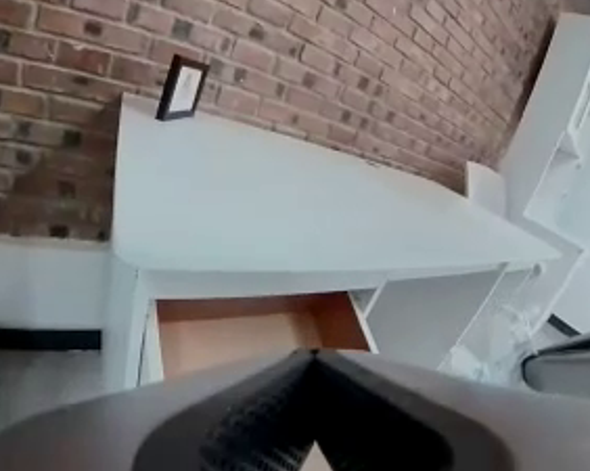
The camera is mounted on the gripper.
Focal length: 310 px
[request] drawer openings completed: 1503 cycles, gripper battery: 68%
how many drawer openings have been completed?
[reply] 1503 cycles of drawer opening have been completed.
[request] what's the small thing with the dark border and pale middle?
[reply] a picture frame
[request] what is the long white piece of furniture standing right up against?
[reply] a brick wall
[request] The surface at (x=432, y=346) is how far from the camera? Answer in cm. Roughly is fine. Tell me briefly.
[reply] About 91 centimetres from the camera.
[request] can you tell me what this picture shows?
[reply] a gripper's view of a white cabinet with an open, empty drawer, with a small framed picture on top and a brick wall behind it.
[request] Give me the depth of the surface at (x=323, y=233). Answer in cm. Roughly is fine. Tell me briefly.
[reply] Roughly 33 centimetres.
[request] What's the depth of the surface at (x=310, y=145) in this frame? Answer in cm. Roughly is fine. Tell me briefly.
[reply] Estimated at 88 centimetres.
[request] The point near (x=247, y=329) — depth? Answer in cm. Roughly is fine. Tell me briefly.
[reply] 46 centimetres, roughly.
